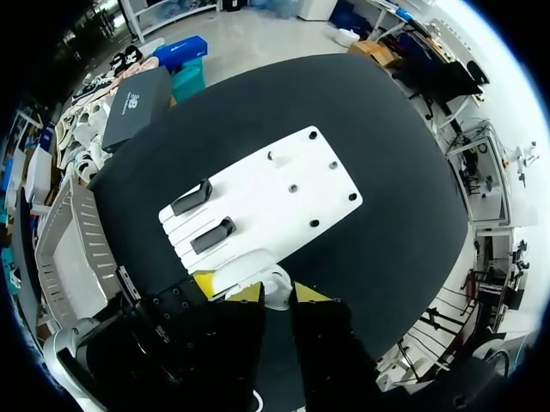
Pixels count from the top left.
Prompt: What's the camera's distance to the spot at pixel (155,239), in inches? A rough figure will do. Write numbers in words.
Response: ten inches

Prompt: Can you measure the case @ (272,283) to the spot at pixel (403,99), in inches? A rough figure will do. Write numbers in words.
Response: twenty-two inches

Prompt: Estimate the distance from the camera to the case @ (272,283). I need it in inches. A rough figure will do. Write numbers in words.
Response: four inches

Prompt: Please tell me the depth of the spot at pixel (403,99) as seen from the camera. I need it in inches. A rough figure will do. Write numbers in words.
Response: fourteen inches

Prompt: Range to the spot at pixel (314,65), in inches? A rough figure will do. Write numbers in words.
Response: twelve inches

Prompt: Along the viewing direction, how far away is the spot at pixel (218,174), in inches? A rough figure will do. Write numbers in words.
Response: ten inches

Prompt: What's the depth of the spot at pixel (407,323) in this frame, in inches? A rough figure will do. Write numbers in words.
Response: twelve inches

